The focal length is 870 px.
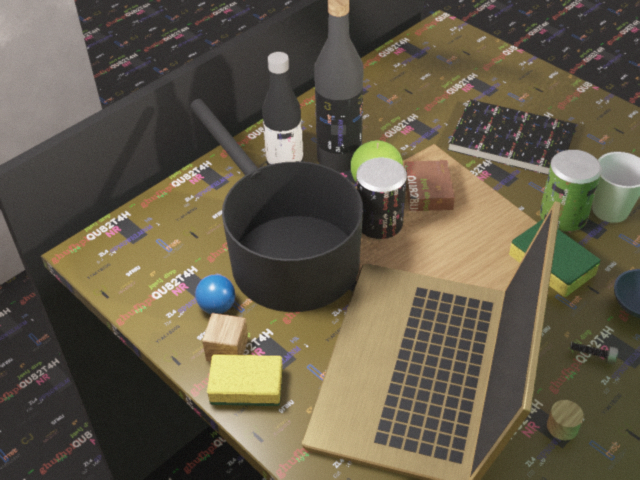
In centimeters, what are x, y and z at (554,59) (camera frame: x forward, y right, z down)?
(309.5, 83.8, -64.5)

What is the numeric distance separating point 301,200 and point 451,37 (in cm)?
57.3

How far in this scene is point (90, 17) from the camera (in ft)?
10.964

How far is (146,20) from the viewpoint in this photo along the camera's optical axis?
3.320 metres

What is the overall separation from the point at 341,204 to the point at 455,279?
20.4 cm

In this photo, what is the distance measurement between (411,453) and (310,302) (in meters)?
0.269

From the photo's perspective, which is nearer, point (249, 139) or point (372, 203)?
point (372, 203)

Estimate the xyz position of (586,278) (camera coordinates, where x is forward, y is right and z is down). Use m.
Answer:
(1.264, 0.389, 0.056)

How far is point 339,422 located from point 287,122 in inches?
18.81

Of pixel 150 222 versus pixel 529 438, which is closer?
pixel 529 438

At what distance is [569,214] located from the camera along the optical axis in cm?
131.2

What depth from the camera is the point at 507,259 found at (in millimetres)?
1307

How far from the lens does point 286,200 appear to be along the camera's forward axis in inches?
53.04

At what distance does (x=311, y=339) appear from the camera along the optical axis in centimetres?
121.2

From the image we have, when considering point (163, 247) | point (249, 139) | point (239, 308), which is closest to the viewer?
point (239, 308)

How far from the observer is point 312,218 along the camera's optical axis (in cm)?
136.9

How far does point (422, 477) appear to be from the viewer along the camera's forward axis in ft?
3.467
